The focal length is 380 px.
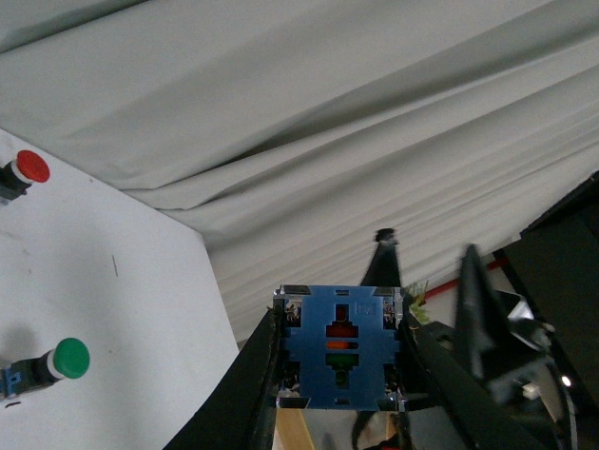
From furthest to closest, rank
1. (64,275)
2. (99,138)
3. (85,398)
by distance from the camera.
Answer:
1. (99,138)
2. (64,275)
3. (85,398)

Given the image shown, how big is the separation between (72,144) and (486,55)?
0.69m

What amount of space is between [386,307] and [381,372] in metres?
0.01

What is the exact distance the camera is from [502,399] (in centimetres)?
20.6

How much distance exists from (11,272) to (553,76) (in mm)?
983

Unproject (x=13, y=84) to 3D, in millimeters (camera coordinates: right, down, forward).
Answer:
(-319, -157, 423)

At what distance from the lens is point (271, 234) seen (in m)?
1.02

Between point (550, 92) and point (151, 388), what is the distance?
1011 millimetres

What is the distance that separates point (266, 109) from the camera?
60.0cm

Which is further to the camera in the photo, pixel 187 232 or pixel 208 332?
pixel 187 232

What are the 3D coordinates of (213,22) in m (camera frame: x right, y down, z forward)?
(-0.097, -0.227, 0.427)

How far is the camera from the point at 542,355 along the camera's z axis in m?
0.21

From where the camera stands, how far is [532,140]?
1.07m

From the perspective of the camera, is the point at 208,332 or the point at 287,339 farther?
the point at 208,332

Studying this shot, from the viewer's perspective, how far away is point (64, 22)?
1.246 feet

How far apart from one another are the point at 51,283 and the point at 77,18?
11.81 inches

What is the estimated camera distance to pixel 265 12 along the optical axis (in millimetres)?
442

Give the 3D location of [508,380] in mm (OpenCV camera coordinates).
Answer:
(116, 86, 207)

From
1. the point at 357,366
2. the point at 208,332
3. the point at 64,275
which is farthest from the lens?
the point at 208,332

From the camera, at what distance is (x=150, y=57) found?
17.23 inches

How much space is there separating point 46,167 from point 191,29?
0.22 metres

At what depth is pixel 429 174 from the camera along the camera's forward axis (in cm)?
101.7
